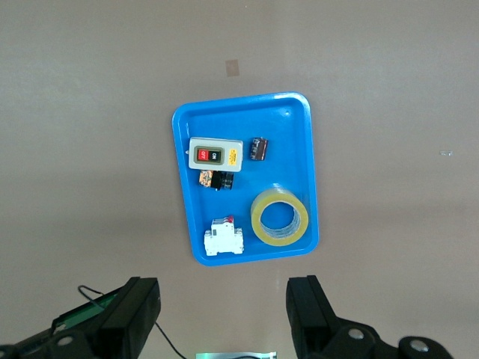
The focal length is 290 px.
Q1. Not the length, the width: how wide is the blue tray at (278, 117) in centimetres?
A1. 26.3 cm

